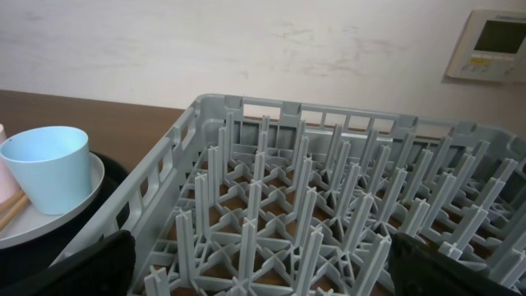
Sliding the pale round plate seen at [31, 224] straight sideways out of the frame, which way is the longer trip, left or right?
right
If the gripper shifted slightly right, as seen from its camera, would its distance to the light blue cup become larger or smaller?
larger
In the camera view, which side of the light blue cup, left or right, faces toward the gripper?
right
